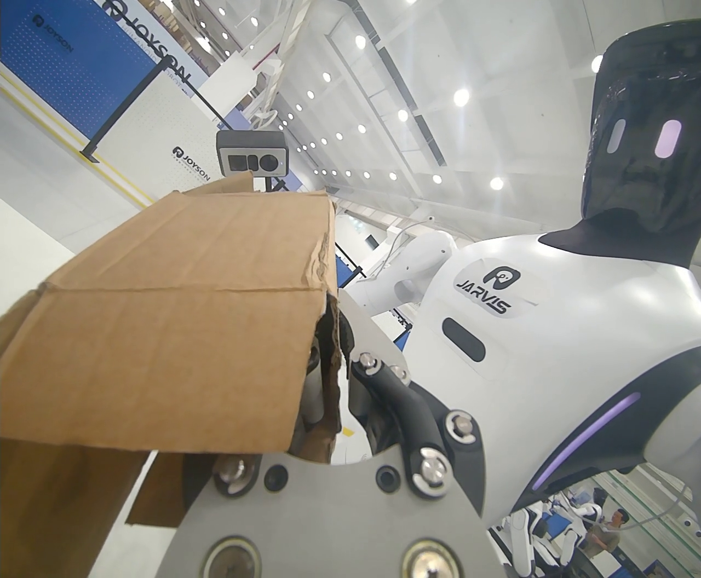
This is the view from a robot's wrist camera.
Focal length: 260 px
Tell me the distance from the viewpoint to the surface at (471, 215). (in meters) No need to be exact. 5.9 m
Looking at this photo, would you say the surface at (108, 192) is nearer to the camera than the surface at (201, 38)? yes
Can you tell how far the surface at (330, 62) is from the camera, in meters? No need to be exact. 5.3 m
Depth comparison between the surface at (325, 162) and the surface at (453, 95): which is farther? the surface at (325, 162)
How far would I have to move to get from the surface at (325, 162) to the surface at (142, 401) in a straight line, in meters? No need to be exact. 8.6 m
How much distance lies between the surface at (453, 95) and the surface at (201, 38), point to point, in meters? No need to be exact. 5.0 m
Please compute the straight-line distance between the surface at (471, 215) and the surface at (108, 192). (in meters) No need to be exact. 6.4 m
